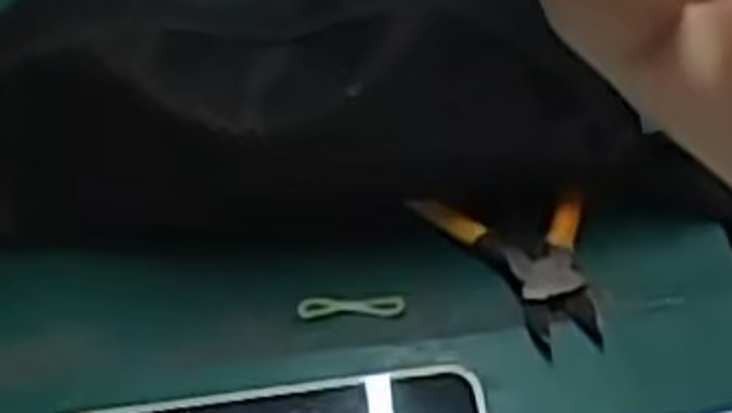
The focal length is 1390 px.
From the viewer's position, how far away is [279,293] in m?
0.532

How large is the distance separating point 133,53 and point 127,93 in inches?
0.56

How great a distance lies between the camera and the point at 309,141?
507 mm

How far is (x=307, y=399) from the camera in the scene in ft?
1.619

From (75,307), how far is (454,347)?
0.474 ft

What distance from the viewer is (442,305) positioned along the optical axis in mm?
524

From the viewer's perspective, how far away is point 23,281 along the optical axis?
534 mm

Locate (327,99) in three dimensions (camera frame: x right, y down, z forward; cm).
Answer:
(-1.4, -3.8, 49.8)

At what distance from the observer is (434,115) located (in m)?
0.507

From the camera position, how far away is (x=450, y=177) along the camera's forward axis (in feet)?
1.724

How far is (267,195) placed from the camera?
521mm

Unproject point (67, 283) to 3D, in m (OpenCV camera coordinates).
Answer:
(-0.115, 0.030, 0.531)

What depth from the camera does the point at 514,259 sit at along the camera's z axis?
529 millimetres

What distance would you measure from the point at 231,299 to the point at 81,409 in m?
0.076

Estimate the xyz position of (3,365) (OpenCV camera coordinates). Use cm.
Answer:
(-13.4, 5.9, 50.8)

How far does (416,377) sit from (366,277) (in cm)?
5.0

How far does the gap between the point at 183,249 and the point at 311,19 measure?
0.335ft

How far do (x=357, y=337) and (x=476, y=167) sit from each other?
78 millimetres
